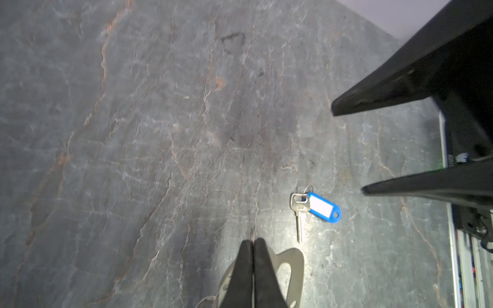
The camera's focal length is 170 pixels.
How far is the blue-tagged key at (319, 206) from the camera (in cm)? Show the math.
True size ≈ 4.4 cm
Edge pixels: (308, 201), (340, 217)
Size in pixels = √((340 - 308)² + (217 - 201)²) = 36 px
Distance = focal length · true size / size in pixels = 170 · 4.4 / 36 = 20.8 cm
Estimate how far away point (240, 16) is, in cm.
28.0
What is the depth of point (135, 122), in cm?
19.4
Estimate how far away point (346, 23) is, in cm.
35.0
